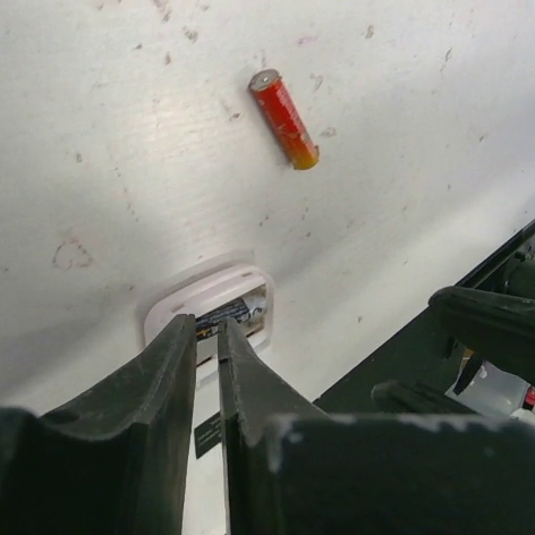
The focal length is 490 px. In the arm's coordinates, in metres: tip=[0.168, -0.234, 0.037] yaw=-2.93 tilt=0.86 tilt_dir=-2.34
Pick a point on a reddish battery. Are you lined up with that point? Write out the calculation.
Reddish battery: at (268, 90)
Going straight down, the gripper lands at: (147, 289)
Error right in the image ≈ 0.047 m
Error up in the image ≈ 0.062 m
Image right, in the arm's axes = (cos(yaw), sin(yaw)) = (cos(-2.93), sin(-2.93)) = (-0.978, -0.210)
Image up, in the arm's axes = (-sin(yaw), cos(yaw)) = (0.210, -0.978)
Move = error right · image right + error up · image up = 0.047 · (-0.978, -0.210) + 0.062 · (0.210, -0.978) = (-0.033, -0.071) m
New position = tip + move = (0.168, -0.234) + (-0.033, -0.071) = (0.135, -0.305) m
Length of the move = √((-0.033)² + (-0.071)²) = 0.078 m
Lined up (within 0.02 m)? 0.078 ≥ 0.02, so no
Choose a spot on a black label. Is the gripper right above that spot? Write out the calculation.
Black label: at (207, 430)
Going straight down, the gripper lands at: (147, 289)
Error right in the image ≈ 0.026 m
Error up in the image ≈ -0.081 m
Image right, in the arm's axes = (cos(yaw), sin(yaw)) = (cos(-2.93), sin(-2.93)) = (-0.978, -0.210)
Image up, in the arm's axes = (-sin(yaw), cos(yaw)) = (0.210, -0.978)
Move = error right · image right + error up · image up = 0.026 · (-0.978, -0.210) + (-0.081) · (0.210, -0.978) = (-0.042, 0.074) m
New position = tip + move = (0.168, -0.234) + (-0.042, 0.074) = (0.126, -0.160) m
Length of the move = √((-0.042)² + 0.074²) = 0.085 m
Lined up (within 0.02 m)? 0.085 ≥ 0.02, so no
